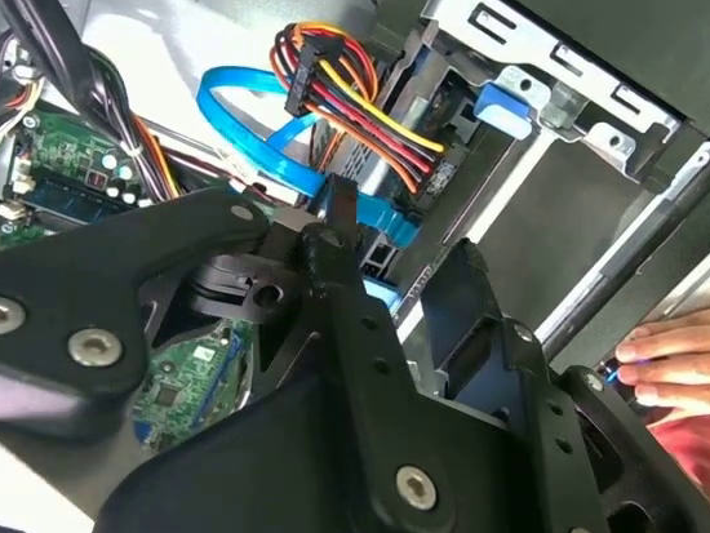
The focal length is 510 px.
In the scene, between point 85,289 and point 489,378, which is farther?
point 489,378

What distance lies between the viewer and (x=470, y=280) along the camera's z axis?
132 mm

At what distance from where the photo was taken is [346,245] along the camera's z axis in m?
0.12

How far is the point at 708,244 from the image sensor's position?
16.0 centimetres

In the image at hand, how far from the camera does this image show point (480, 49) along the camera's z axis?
128 millimetres

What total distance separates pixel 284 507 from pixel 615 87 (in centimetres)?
13.2

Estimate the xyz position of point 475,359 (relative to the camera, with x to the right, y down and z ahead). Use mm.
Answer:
(28, 22, 119)

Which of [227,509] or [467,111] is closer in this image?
[227,509]

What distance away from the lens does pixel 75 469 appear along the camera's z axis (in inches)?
2.44

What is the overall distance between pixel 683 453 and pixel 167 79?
813 millimetres

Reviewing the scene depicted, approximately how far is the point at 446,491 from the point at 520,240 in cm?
19.7

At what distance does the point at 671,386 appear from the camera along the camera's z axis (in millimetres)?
384

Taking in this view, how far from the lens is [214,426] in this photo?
0.222ft

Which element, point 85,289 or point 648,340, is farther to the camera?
point 648,340

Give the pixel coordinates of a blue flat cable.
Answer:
[231, 127]

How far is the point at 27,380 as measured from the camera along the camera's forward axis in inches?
2.30

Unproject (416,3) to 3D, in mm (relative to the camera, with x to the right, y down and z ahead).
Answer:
(15, -62, 120)

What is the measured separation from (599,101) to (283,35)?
0.10 metres
